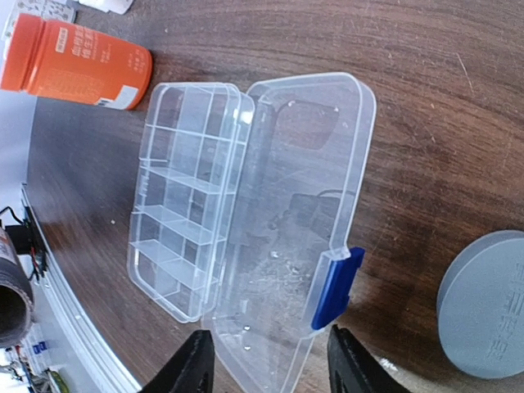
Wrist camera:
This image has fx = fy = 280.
Q1. Reading this photo right to left, which comes first, the grey cap at 487,304 or the blue latch at 336,286?
A1. the grey cap

Q2. Turning the picture a quarter turn counterclockwise, is the grey cap at 487,304 then below or above the blue latch at 336,286?
A2. above

